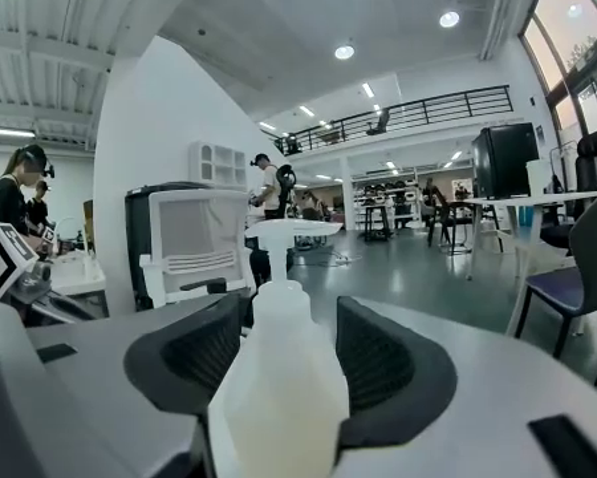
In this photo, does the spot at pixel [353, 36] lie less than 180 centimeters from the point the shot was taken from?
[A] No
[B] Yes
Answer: A
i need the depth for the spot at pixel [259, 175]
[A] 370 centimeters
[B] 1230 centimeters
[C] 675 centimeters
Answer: A
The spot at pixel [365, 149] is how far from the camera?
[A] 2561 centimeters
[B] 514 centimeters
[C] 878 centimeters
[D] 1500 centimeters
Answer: B
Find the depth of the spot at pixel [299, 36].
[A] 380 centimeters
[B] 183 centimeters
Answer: A
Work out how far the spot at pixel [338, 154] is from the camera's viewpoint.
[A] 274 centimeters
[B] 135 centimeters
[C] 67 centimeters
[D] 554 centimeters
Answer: D
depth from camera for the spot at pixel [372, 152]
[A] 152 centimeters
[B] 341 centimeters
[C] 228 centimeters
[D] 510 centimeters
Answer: D
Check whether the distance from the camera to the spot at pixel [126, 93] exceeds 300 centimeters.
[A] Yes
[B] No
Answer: B
